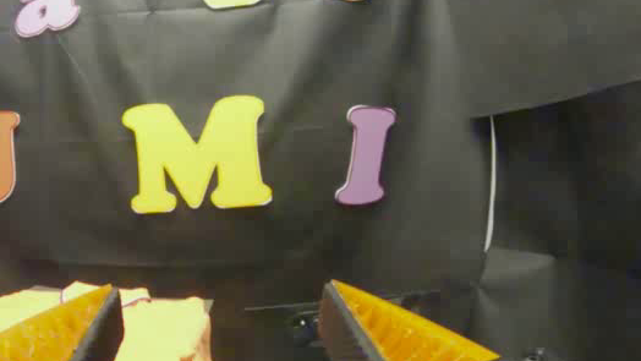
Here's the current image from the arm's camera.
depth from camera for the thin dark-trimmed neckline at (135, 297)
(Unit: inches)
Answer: 24 inches
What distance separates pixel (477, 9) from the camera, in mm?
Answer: 841 millimeters
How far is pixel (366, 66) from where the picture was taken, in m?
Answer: 0.97 meters
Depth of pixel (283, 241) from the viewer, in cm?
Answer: 100 centimeters
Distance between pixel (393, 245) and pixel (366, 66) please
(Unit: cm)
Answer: 54 centimeters
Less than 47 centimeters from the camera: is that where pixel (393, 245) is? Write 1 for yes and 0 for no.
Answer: 0
